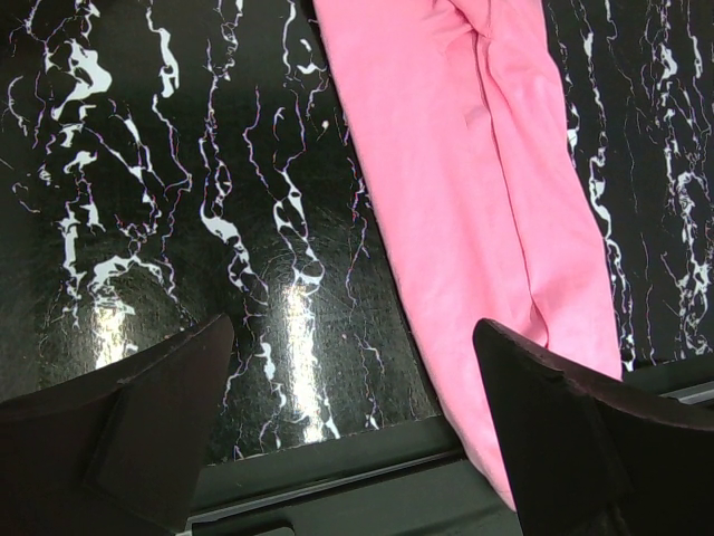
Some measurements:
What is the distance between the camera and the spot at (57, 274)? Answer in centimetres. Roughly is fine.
Estimated at 29 centimetres.
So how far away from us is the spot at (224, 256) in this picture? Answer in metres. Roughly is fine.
Maybe 0.33 metres.
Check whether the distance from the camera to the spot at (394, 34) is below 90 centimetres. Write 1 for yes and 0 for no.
1
